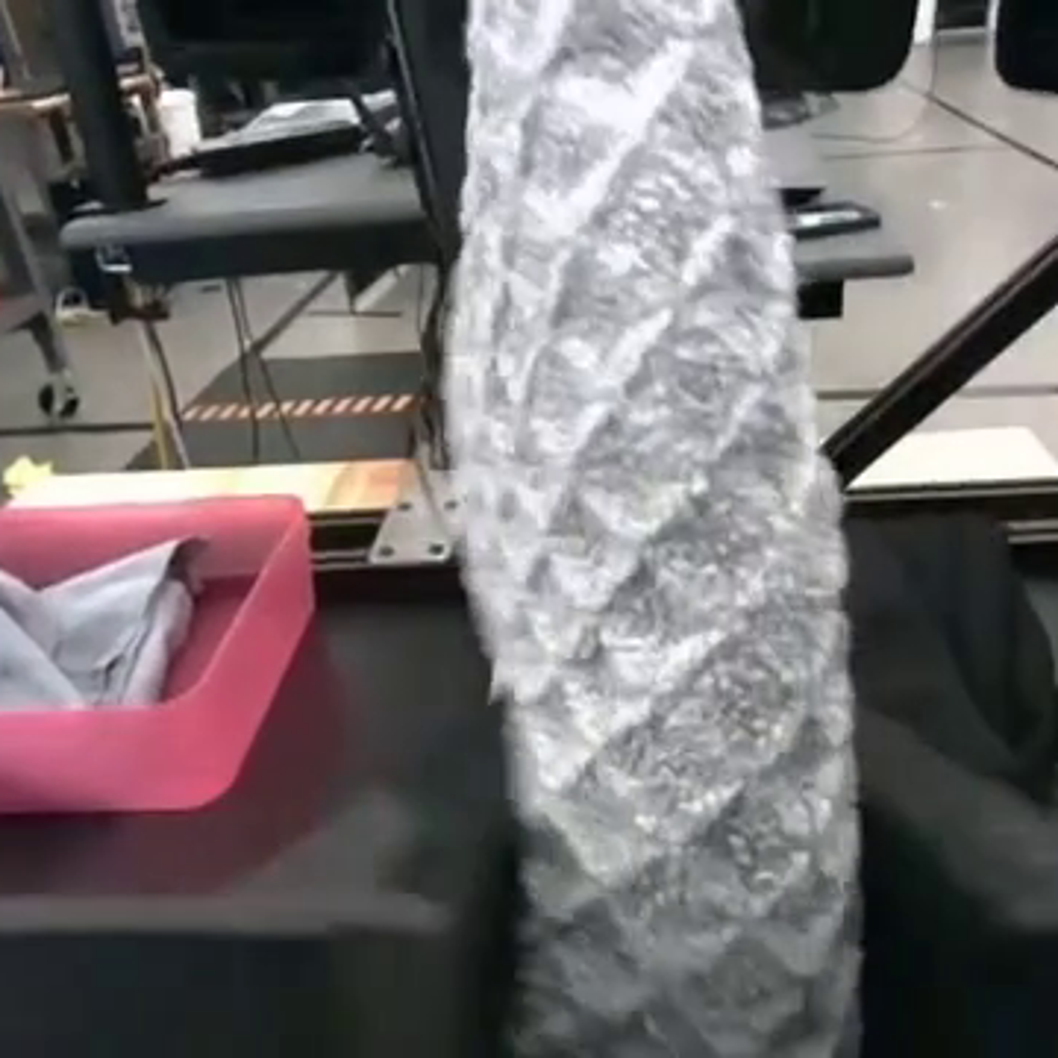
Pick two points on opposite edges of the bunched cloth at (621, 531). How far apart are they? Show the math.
Real size ~ 3.0 cm
Endpoints: (463, 549), (843, 508)
Size in pixels = sqrt((843 - 463)**2 + (549 - 508)**2) = 382 px
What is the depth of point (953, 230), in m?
3.853
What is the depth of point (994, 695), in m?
0.400
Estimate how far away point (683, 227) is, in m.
0.066
